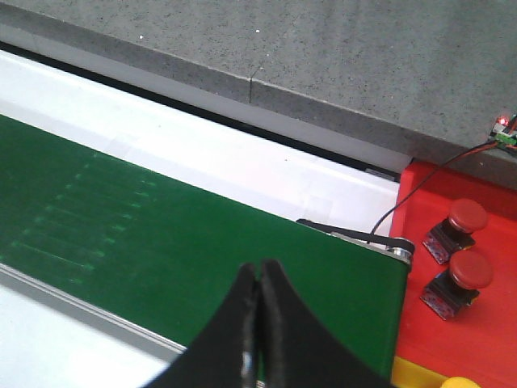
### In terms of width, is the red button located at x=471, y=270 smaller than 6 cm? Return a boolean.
True

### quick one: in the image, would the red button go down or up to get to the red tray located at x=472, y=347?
Down

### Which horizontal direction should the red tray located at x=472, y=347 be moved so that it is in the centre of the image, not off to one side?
Left

